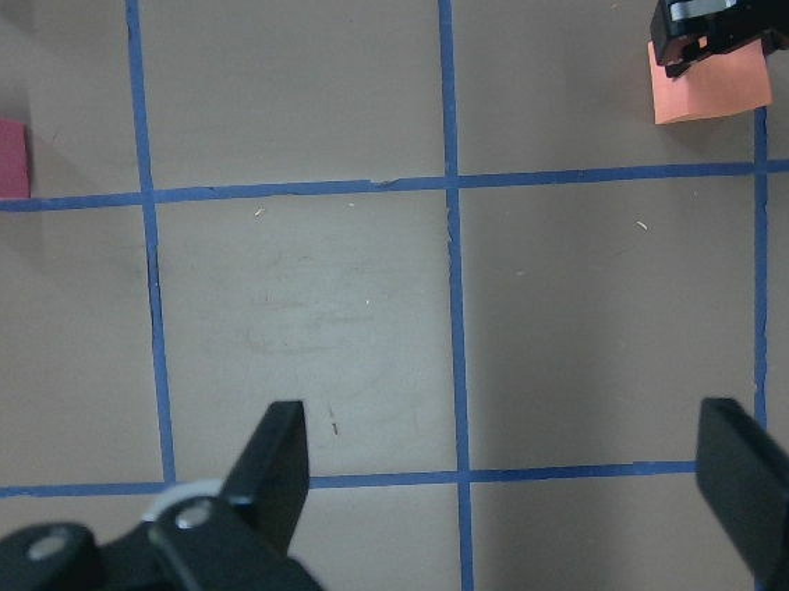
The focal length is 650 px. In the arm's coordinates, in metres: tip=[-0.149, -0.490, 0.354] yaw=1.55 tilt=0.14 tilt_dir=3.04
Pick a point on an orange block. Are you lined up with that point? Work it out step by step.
Orange block: pixel (724, 85)
Where the gripper would land: (475, 275)
Gap right in the image ≈ 0.172 m
Gap up in the image ≈ 0.135 m
Image right, in the arm's axes = (cos(yaw), sin(yaw)) = (cos(1.55), sin(1.55)) = (0.021, 1.000)
Image up, in the arm's axes = (-sin(yaw), cos(yaw)) = (-1.000, 0.021)
Move = gap right × image right + gap up × image up = 0.172 × (0.021, 1.000) + 0.135 × (-1.000, 0.021) = (-0.131, 0.175) m
Goal = tip + move = (-0.149, -0.490) + (-0.131, 0.175) = (-0.280, -0.315) m
Length of the move = √((-0.131)² + 0.175²) = 0.219 m
Lined up (within 0.02 m)? 0.219 ≥ 0.02, so no
